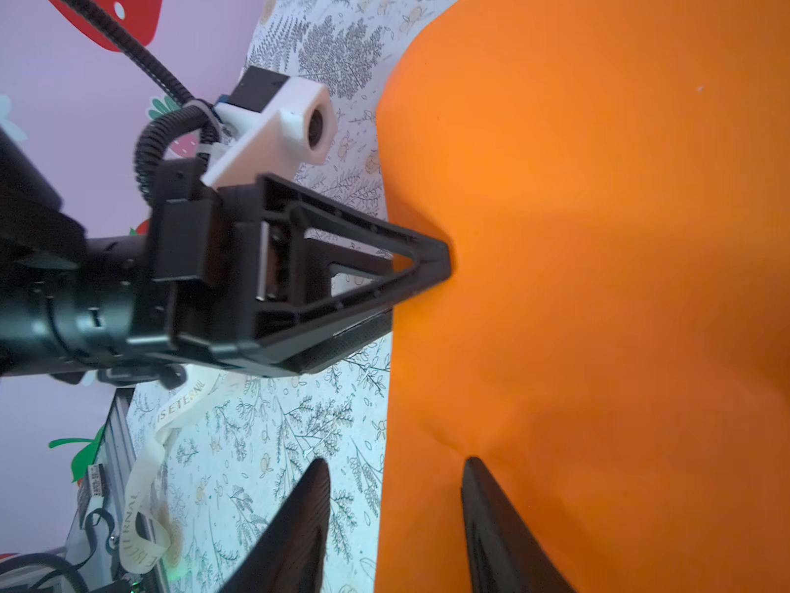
> Along the gripper's axis, how far is the orange paper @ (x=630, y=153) ahead of the jaws (inches)? Just the number.
2.0
> Exercise: find the lateral displacement from the fingertips to the orange paper. Answer in inches. Just the number. Positive means right.
3.0
> Before grasping, in my camera's picture, do I need to go up or down to point straight at the orange paper?
up
